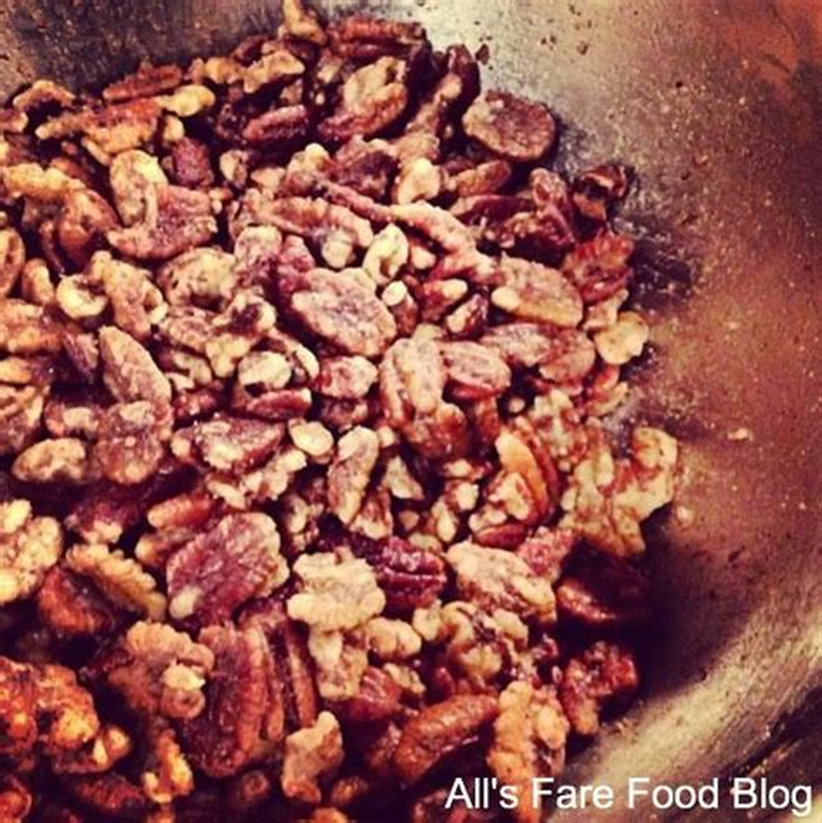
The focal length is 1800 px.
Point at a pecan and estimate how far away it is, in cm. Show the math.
Position in the image: (224, 569)
Opposite edges: (169, 610), (276, 531)
Size in pixels = sqrt((276 - 169)^2 + (610 - 531)^2) = 133 px
True size: about 2.7 cm
Distance = focal length * true size / size in pixels = 1800 * 2.7 / 133 = 36.5 cm
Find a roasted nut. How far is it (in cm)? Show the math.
Position in the image: (441, 733)
Opposite edges: (394, 768), (489, 697)
Size in pixels = sqrt((489 - 394)^2 + (768 - 697)^2) = 119 px
True size: about 2.3 cm
Distance = focal length * true size / size in pixels = 1800 * 2.3 / 119 = 34.8 cm
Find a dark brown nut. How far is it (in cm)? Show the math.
Position in the image: (231, 702)
Opposite edges: (217, 777), (247, 628)
Size in pixels = sqrt((247 - 217)^2 + (777 - 628)^2) = 152 px
True size: about 2.9 cm
Distance = focal length * true size / size in pixels = 1800 * 2.9 / 152 = 34.3 cm
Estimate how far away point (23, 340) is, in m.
0.377
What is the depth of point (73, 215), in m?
0.396
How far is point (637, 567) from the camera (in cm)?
38.6
